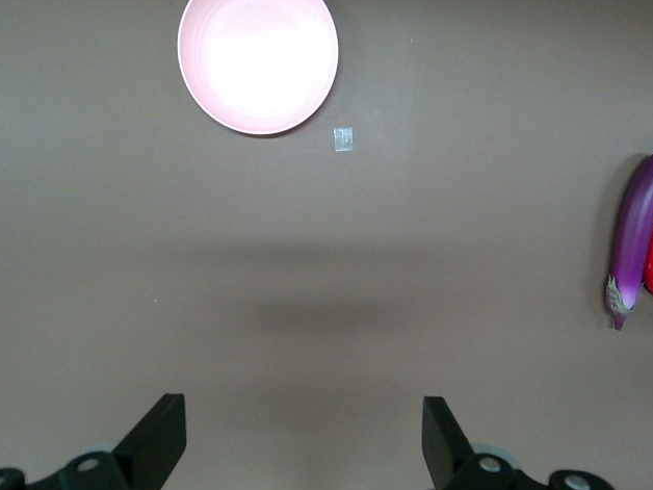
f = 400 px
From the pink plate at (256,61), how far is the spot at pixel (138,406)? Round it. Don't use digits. fifty-two centimetres
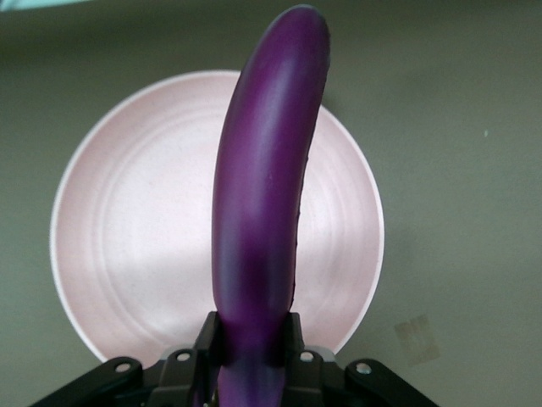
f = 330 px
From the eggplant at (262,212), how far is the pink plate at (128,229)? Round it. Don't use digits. fourteen centimetres
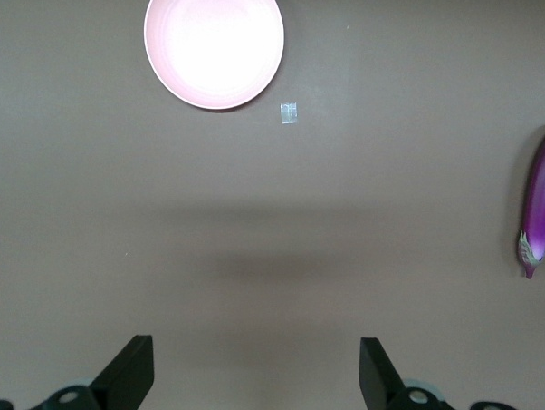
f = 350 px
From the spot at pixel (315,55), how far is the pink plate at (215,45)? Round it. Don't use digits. fifteen centimetres
